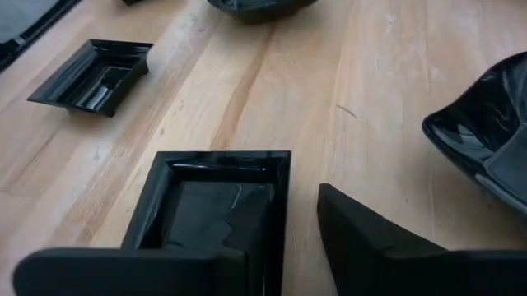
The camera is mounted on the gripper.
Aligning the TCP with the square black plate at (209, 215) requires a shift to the left.
